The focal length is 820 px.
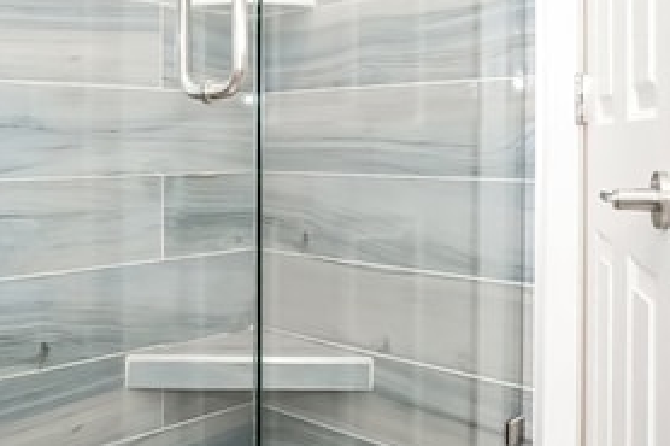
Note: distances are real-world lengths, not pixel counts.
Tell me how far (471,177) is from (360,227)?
0.84 ft

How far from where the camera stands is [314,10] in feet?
5.48

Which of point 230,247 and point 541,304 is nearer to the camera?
point 541,304

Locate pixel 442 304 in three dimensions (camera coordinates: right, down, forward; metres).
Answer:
(0.20, 0.15, 1.66)

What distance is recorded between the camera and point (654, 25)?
1.09 metres

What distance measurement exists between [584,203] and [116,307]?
3.27 feet

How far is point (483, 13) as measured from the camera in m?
1.55

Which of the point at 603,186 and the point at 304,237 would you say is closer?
the point at 603,186

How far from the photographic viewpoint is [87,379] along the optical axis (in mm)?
1781

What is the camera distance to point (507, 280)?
1584 mm

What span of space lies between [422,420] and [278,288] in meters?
0.38

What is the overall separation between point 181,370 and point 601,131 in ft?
3.44

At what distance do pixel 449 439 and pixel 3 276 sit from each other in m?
0.93

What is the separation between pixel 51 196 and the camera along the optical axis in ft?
5.50

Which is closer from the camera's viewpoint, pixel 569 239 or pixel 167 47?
pixel 569 239

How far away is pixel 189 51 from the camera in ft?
5.73

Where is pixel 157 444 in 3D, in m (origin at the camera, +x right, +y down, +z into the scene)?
(-0.40, 0.49, 1.89)

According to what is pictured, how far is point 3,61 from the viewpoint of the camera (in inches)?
61.6

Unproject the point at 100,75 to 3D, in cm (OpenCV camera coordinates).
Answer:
(-51, -32, 172)

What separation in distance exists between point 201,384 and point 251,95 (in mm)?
674

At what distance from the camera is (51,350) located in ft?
5.61
